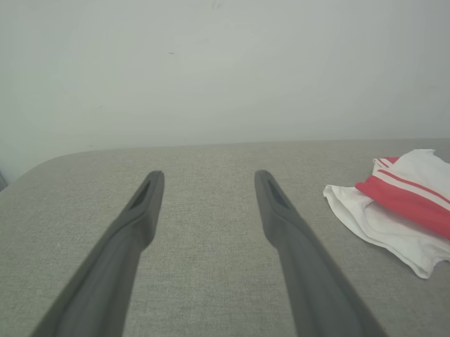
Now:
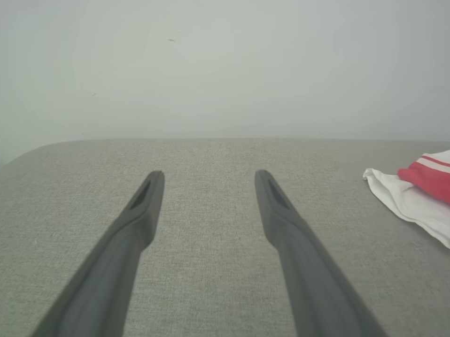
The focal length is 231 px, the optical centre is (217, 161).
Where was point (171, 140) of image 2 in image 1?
[176, 147]
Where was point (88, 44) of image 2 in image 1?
[94, 60]
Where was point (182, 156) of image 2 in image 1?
[188, 161]
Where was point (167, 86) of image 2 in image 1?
[170, 96]
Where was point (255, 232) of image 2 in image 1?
[260, 227]
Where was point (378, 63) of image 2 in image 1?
[369, 66]
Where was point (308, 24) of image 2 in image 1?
[301, 33]
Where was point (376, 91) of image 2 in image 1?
[369, 92]
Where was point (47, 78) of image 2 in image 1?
[55, 93]
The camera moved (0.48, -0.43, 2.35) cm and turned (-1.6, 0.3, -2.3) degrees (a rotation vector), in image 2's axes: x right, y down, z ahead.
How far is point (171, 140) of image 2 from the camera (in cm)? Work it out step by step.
Match in image 1: (176, 147)
Lens distortion: small
Without the rotation = (176, 147) rotated by (1.6, -0.3, 2.3) degrees = (175, 139)
Disparity in x = 175 − 171 = 4 px, too small to triangulate
Depth ≈ 43.7 cm
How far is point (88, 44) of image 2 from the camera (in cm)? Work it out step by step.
Match in image 1: (94, 60)
Lens distortion: small
Without the rotation = (94, 60) rotated by (1.6, -0.3, 2.3) degrees = (95, 47)
Disparity in x = 95 − 88 = 7 px, too small to triangulate
Depth ≈ 50.8 cm
